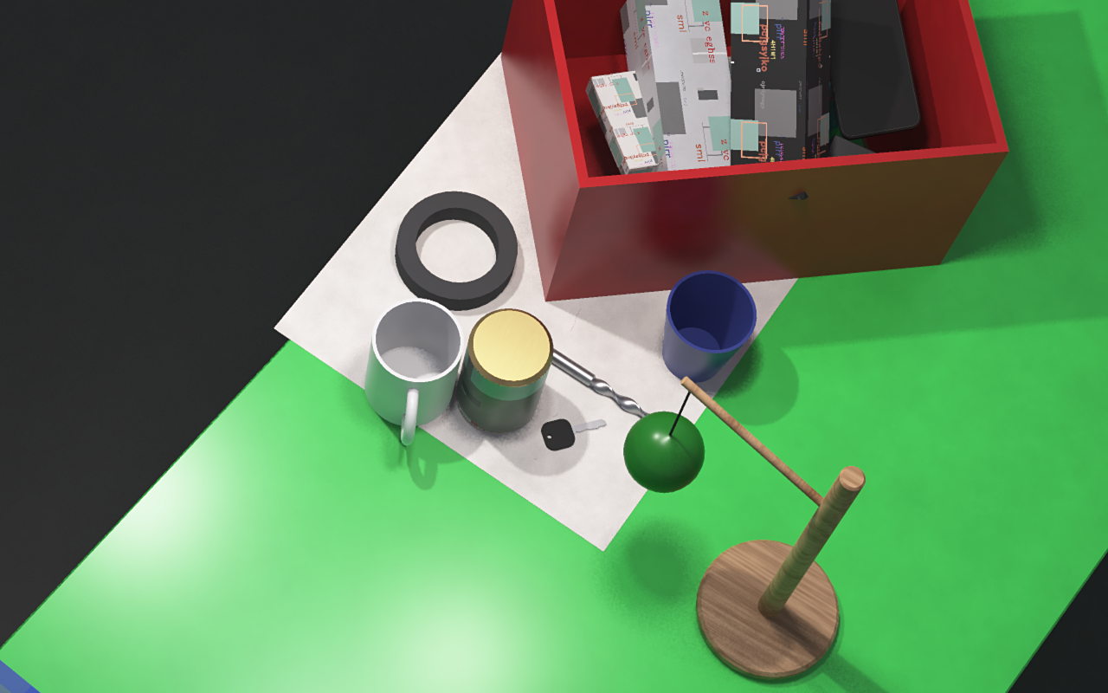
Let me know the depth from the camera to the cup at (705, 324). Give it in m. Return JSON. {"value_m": 2.30}
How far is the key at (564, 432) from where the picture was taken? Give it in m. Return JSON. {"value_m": 2.25}
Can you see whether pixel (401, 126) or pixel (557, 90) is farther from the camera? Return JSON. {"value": "pixel (401, 126)"}
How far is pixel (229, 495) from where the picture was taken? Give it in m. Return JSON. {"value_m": 2.18}
